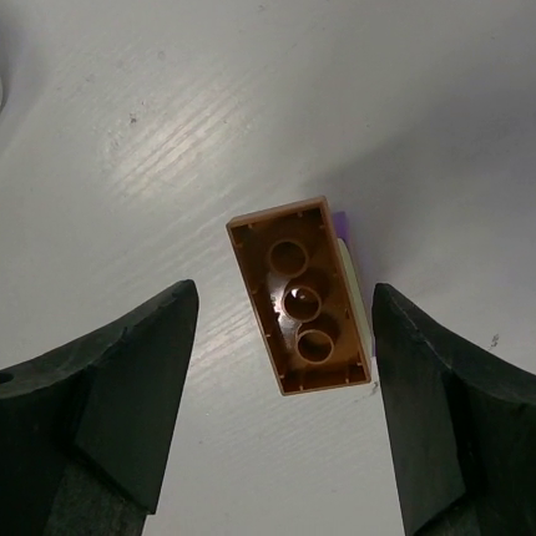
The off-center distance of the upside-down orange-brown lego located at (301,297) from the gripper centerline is 0.6 centimeters to the right.
